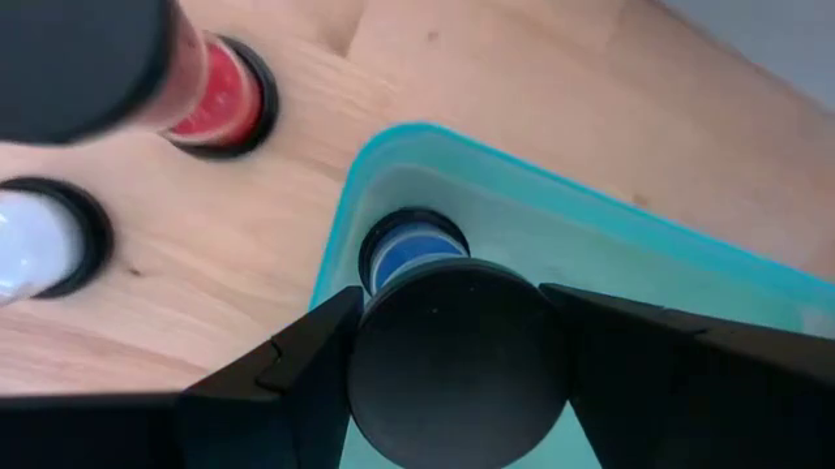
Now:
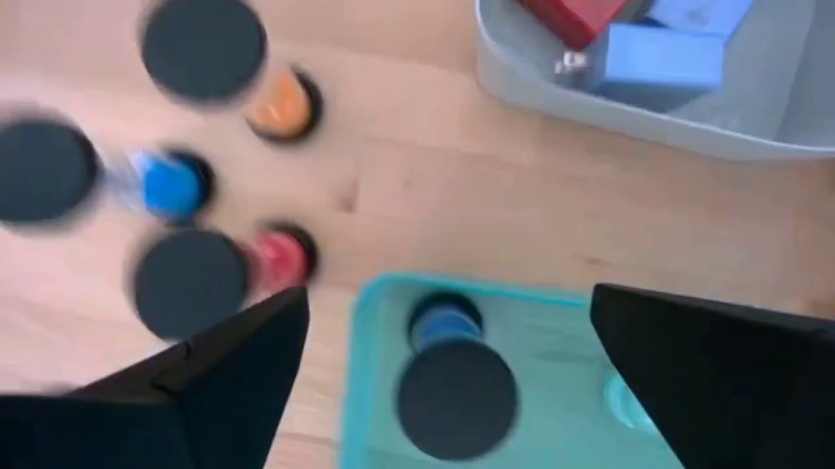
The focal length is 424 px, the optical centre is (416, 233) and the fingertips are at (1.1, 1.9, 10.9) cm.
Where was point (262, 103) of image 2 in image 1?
out of view
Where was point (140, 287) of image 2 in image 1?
out of view
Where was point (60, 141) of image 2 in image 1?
out of view
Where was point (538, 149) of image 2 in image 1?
[614, 31]
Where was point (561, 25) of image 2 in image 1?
out of view
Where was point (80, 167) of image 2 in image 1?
out of view
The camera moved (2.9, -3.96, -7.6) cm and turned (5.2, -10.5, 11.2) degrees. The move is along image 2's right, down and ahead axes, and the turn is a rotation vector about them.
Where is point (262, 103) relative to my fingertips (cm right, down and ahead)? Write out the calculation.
In image 1: out of view, so can't triangulate
Estimated depth ≈ 20.8 cm
Right of the camera = (x − centre x) × depth ÷ focal length = (262 − 416) × 20.8 ÷ 424 = -7.6 cm
Down from the camera = (y − centre y) × depth ÷ focal length = (103 − 233) × 20.8 ÷ 424 = -6.4 cm
Offset = (right, down, depth) − fingertips = (-7.6, -6.4, 20.8) − (1.1, 1.9, 10.9) = (-8.7, -8.3, 9.9) cm
If I closed now, would that point be between the fingertips? no
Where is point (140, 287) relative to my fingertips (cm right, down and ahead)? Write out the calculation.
In image 1: out of view, so can't triangulate
Estimated depth ≈ 15.9 cm
Right of the camera ≈ -10.5 cm
Down from the camera ≈ 2.0 cm
Offset = (right, down, depth) − fingertips = (-10.5, 2.0, 15.9) − (1.1, 1.9, 10.9) = (-11.6, 0.1, 5.0) cm
If I closed now, would that point be between the fingertips? no
